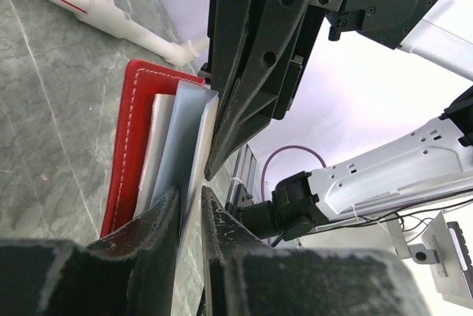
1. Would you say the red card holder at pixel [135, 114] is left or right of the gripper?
Left
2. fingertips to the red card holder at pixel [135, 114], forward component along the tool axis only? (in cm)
About 0.9 centimetres
